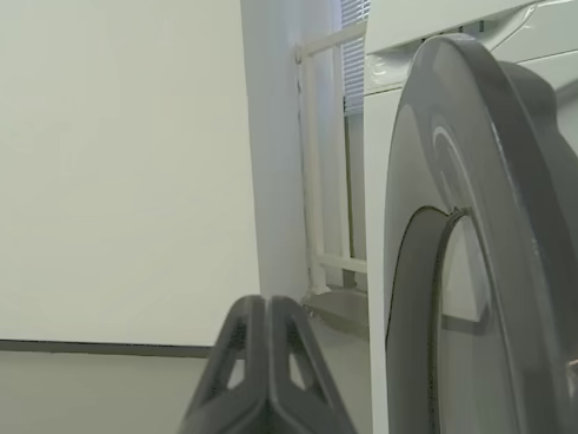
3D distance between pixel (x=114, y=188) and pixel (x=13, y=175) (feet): 1.3
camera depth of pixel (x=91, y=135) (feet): 5.7
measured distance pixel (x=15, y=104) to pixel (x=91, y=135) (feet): 1.0
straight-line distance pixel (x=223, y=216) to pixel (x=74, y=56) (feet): 2.2
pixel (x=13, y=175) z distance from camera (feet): 5.9
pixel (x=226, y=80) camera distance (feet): 5.1
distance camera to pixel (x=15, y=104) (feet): 5.9
